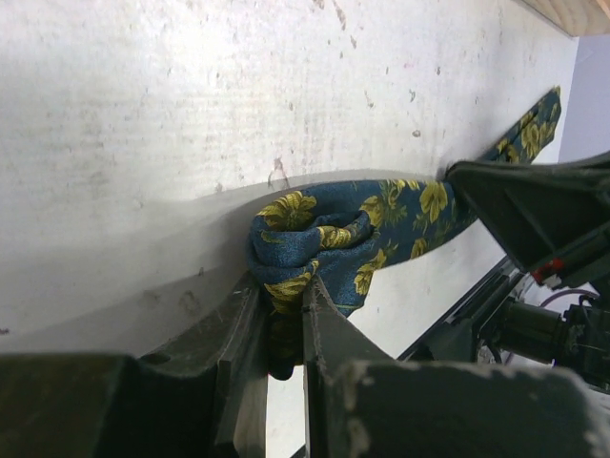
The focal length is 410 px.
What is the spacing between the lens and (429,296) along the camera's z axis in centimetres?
32.2

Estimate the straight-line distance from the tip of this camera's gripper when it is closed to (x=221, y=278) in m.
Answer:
0.024

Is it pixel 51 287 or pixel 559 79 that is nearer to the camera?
pixel 51 287

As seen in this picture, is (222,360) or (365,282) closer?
(222,360)

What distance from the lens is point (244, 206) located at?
0.508 ft

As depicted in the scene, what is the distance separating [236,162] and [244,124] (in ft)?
0.045

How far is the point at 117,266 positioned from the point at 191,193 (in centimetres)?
3.3

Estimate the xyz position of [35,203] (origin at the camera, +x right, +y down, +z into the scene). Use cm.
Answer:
(-6.7, -0.6, 10.0)

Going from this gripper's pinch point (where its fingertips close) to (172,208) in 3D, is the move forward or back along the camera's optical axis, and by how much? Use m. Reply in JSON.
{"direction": "back", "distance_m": 0.018}

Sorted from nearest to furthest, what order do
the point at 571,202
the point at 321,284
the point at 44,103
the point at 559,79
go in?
the point at 44,103 → the point at 321,284 → the point at 571,202 → the point at 559,79

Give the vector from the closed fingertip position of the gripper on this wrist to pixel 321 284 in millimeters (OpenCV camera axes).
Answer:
(12, -2, -23)

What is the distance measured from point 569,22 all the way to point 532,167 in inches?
11.40

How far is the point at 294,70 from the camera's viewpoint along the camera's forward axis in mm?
162

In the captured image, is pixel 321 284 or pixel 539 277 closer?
pixel 321 284

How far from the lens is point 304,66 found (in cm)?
16.5

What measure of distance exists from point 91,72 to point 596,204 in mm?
271

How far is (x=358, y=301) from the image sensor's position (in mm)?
176

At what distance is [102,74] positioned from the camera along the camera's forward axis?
10.7cm

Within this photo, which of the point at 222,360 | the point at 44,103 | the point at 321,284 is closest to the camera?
the point at 222,360

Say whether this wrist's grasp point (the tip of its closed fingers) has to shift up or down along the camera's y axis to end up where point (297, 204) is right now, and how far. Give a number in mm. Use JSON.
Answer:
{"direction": "up", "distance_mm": 28}

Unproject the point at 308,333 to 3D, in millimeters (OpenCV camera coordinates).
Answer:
(1, 23, 89)

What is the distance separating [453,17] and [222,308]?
24.9 centimetres

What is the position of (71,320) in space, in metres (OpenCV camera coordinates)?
(-0.065, 0.025, 0.112)

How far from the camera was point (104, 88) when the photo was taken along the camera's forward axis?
4.25 inches

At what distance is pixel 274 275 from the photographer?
0.126m

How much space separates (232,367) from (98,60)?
0.086m

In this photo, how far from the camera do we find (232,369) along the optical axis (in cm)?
7.1
